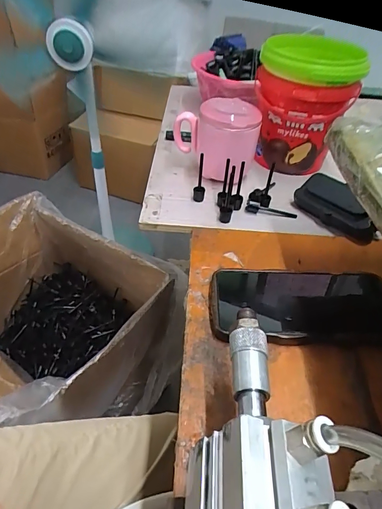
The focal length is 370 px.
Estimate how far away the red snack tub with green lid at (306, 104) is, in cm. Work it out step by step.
Edge pixels: (306, 34), (306, 175)
Actual span ≈ 20.0 cm
Span in pixels = 175 − 34 = 141 px
Depth = focal length × actual span / span in pixels = 370 × 20.0 / 141 = 52.5 cm
